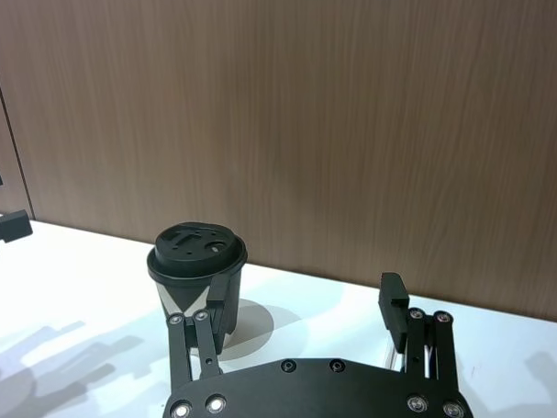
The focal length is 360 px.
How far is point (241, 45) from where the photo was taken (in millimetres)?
392

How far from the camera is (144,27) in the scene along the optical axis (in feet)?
1.387

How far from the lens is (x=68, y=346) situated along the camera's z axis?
357mm

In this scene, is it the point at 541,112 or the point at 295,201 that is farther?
the point at 295,201

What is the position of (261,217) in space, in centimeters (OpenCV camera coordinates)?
(-2.2, 1.1, 47.0)

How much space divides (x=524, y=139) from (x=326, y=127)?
191mm

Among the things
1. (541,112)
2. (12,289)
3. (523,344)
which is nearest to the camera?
(541,112)

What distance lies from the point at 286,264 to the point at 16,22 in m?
0.487

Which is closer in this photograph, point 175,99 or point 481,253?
point 481,253

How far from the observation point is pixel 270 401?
10.8 cm

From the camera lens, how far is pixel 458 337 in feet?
1.207

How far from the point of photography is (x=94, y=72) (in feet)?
1.549

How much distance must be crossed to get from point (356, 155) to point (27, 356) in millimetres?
385

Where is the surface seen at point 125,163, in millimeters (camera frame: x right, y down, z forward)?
(-219, -64, 516)

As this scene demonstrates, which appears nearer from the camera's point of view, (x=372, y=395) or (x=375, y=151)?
(x=372, y=395)

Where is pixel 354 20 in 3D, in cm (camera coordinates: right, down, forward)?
(7.4, -18.2, 34.4)

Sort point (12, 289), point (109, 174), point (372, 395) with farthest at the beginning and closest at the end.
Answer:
point (109, 174) > point (12, 289) > point (372, 395)

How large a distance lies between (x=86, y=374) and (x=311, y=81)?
1.171ft

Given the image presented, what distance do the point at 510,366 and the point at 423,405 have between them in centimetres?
30.4

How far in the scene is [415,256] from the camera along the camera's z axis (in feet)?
1.372

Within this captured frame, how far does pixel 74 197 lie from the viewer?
580mm

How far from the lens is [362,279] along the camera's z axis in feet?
1.493

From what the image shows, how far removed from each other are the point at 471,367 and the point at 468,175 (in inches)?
7.27
